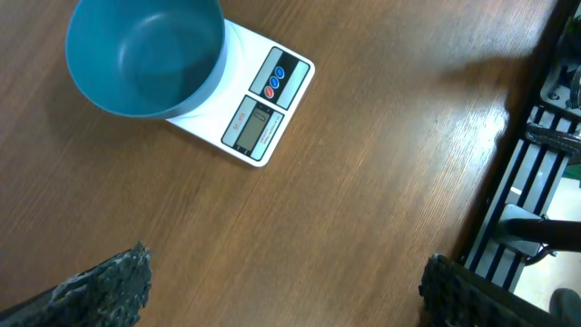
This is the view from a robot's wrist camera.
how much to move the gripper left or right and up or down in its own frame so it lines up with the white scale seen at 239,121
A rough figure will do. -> Left: 6cm, then down: 4cm.
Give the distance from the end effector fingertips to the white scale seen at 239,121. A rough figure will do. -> 29cm.
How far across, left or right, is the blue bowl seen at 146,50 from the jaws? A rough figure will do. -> Left: 18cm.
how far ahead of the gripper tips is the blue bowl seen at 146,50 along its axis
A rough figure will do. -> 32cm.
